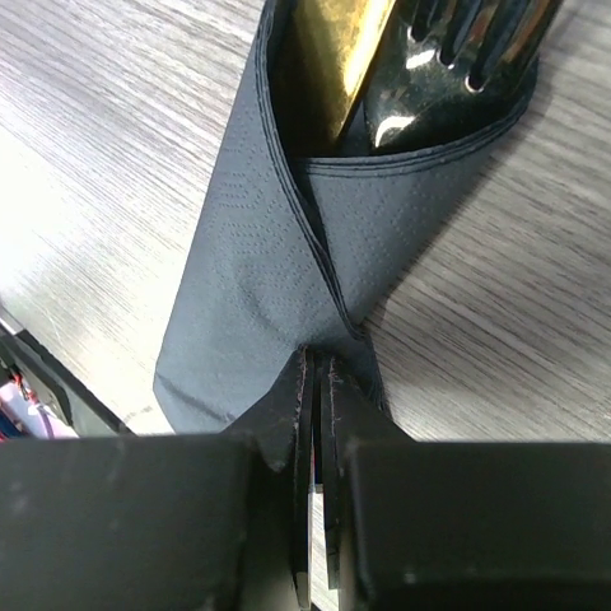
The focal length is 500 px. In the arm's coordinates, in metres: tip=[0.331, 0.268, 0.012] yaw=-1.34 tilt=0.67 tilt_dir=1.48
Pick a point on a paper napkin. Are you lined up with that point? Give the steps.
Paper napkin: pixel (265, 293)
Spot straight below the gripper: (328, 358)
Error right in the picture ≈ -0.015 m
Error up in the picture ≈ 0.024 m
Picture right, in the arm's axes = (cos(yaw), sin(yaw)) = (cos(-1.34), sin(-1.34)) = (0.229, -0.973)
Picture up, in the arm's axes = (-sin(yaw), cos(yaw)) = (0.973, 0.229)
Move = error right · picture right + error up · picture up = -0.015 · (0.229, -0.973) + 0.024 · (0.973, 0.229) = (0.020, 0.020) m
New position = tip + move = (0.331, 0.268) + (0.020, 0.020) = (0.351, 0.288) m
Length of the move = √(0.020² + 0.020²) = 0.028 m
Lined up (within 0.02 m)? 0.028 ≥ 0.02, so no
